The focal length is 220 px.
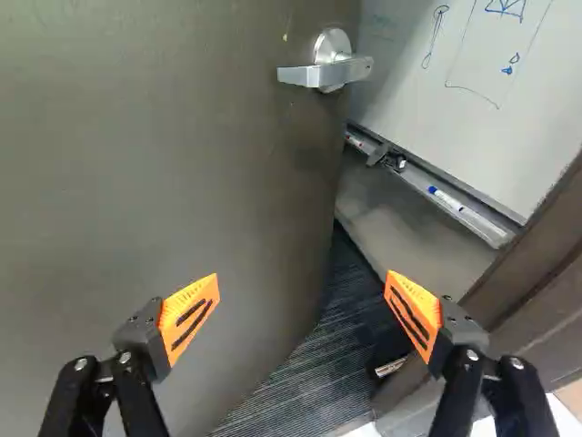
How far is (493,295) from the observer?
0.948 feet

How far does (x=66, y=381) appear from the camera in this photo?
90 mm

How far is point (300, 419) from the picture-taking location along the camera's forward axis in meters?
0.75

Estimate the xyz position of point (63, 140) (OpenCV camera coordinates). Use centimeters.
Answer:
(-21.3, -7.8, 18.9)

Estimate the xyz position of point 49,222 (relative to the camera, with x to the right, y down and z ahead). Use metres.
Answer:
(-0.247, -0.005, 0.208)

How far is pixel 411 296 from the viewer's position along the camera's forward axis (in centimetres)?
14.3

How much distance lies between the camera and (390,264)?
1100 mm

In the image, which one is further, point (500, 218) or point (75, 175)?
point (500, 218)

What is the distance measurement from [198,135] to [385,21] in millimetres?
890

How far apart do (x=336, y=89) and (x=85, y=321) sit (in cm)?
51.2

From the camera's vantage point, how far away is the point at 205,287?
0.526 feet

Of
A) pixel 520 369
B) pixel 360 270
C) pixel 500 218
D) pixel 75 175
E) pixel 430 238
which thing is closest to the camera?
pixel 520 369

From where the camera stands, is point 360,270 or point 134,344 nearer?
point 134,344

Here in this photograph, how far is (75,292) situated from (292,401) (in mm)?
813

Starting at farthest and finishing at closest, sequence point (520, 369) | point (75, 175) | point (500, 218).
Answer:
point (500, 218)
point (75, 175)
point (520, 369)

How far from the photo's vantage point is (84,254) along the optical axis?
242mm

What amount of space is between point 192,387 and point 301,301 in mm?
372

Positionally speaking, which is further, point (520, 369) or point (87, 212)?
point (87, 212)

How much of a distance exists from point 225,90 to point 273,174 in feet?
0.48

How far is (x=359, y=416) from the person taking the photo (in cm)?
76.2

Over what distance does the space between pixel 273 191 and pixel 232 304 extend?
0.27m

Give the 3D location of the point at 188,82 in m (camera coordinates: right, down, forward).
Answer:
(-0.121, -0.159, 0.236)

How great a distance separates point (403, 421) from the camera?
1.960 feet
